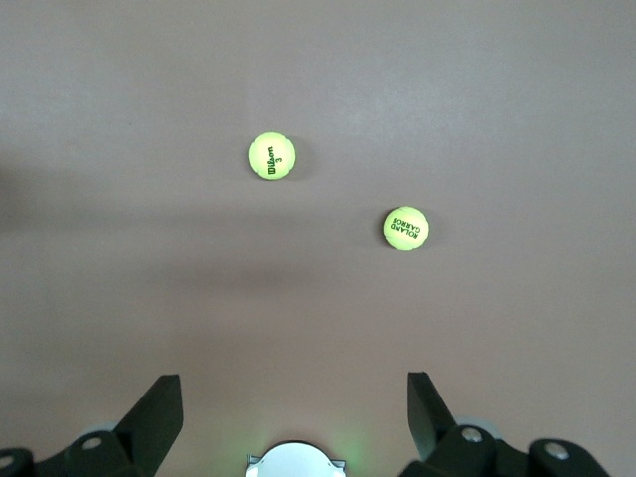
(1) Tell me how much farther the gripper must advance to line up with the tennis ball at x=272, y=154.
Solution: About 40.5 cm, forward only.
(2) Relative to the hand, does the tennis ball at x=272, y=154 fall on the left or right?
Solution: The tennis ball at x=272, y=154? left.
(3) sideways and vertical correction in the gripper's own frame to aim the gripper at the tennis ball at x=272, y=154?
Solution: Move 5.3 cm to the left and 13.6 cm up.
